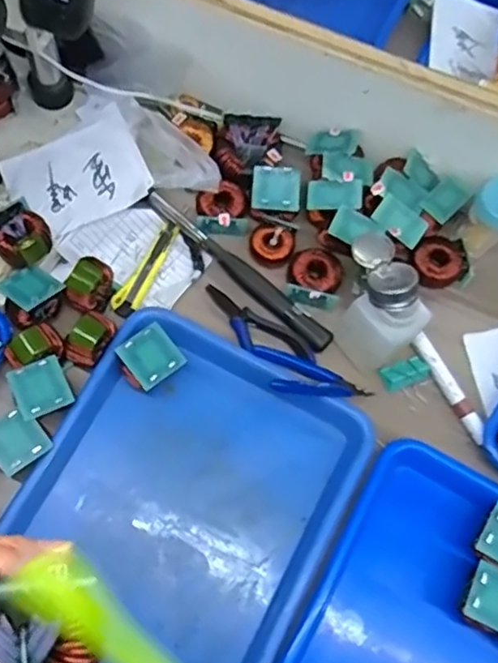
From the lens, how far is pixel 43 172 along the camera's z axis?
0.61 m

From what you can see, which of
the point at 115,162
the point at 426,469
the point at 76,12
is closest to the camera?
the point at 76,12

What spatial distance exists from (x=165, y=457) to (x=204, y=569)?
102 millimetres

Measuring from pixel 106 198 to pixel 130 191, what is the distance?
0.03 meters

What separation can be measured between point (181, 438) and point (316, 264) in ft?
0.71

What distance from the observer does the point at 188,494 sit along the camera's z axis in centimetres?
54.5

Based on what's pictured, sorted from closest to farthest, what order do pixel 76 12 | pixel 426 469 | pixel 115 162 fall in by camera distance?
pixel 76 12, pixel 426 469, pixel 115 162

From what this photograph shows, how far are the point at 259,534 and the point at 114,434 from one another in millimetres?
155

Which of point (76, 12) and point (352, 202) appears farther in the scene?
point (352, 202)

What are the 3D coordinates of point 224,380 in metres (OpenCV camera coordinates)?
(-0.025, 0.047, 0.573)

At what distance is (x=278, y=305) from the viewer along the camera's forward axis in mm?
611

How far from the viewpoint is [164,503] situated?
540 millimetres

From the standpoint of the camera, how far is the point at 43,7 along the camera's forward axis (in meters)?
0.50

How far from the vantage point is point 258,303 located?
2.025 feet

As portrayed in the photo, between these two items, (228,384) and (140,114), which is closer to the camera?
(228,384)

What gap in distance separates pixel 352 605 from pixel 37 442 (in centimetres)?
29.8

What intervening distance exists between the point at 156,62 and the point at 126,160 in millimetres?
101

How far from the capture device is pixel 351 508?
53.4cm

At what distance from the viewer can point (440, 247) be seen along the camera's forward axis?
65.0 centimetres

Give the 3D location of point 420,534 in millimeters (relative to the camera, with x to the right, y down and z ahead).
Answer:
(144, 176, 543)

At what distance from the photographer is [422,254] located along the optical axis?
2.098ft

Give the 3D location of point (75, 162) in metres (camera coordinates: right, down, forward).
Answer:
(-0.173, -0.163, 0.610)

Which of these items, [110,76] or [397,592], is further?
[110,76]
